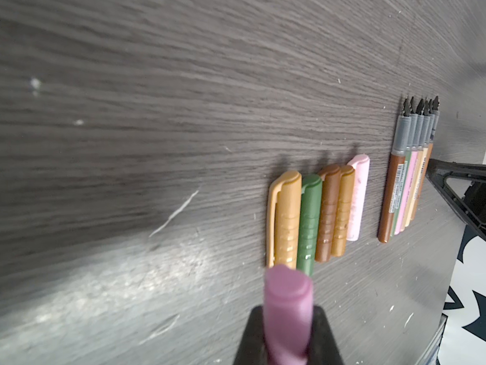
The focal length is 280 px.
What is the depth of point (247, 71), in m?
0.119
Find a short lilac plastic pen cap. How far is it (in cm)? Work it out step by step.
Pixel: (287, 285)
Edges: (265, 341), (309, 341)
Span in the image = 309 − 265 = 44 px
Physical span ≈ 1.1 cm
Distance = focal length × physical span ÷ span in the image = 280 × 1.1 ÷ 44 = 7.0 cm
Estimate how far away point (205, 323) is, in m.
0.135
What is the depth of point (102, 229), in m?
0.092
